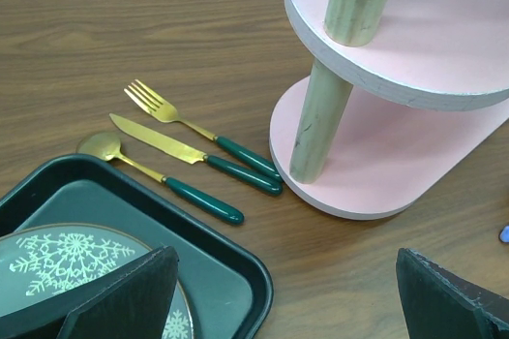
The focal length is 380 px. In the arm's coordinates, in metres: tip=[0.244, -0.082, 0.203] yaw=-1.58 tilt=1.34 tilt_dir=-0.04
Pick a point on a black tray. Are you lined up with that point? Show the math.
Black tray: at (244, 278)
Going straight down, the gripper lands at: (267, 331)
Error right in the image: about -0.022 m
Error up in the image: about 0.044 m
Image right, in the arm's axes = (cos(yaw), sin(yaw)) = (cos(-1.58), sin(-1.58)) = (-0.009, -1.000)
Image up, in the arm's axes = (-sin(yaw), cos(yaw)) = (1.000, -0.009)
Move = error right * image right + error up * image up = -0.022 * (-0.009, -1.000) + 0.044 * (1.000, -0.009) = (0.044, 0.022) m
Target = tip + move = (0.244, -0.082) + (0.044, 0.022) = (0.288, -0.060) m
Distance to move = sqrt(0.044^2 + 0.022^2) = 0.049 m
Lined up (within 0.02 m)? 0.049 >= 0.02, so no
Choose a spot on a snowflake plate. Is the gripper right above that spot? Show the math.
Snowflake plate: at (79, 259)
Going straight down, the gripper lands at: (267, 331)
Error right in the image: about -0.156 m
Error up in the image: about 0.051 m
Image right, in the arm's axes = (cos(yaw), sin(yaw)) = (cos(-1.58), sin(-1.58)) = (-0.009, -1.000)
Image up, in the arm's axes = (-sin(yaw), cos(yaw)) = (1.000, -0.009)
Move = error right * image right + error up * image up = -0.156 * (-0.009, -1.000) + 0.051 * (1.000, -0.009) = (0.052, 0.156) m
Target = tip + move = (0.244, -0.082) + (0.052, 0.156) = (0.296, 0.074) m
Distance to move = sqrt(0.052^2 + 0.156^2) = 0.164 m
Lined up (within 0.02 m)? 0.164 >= 0.02, so no
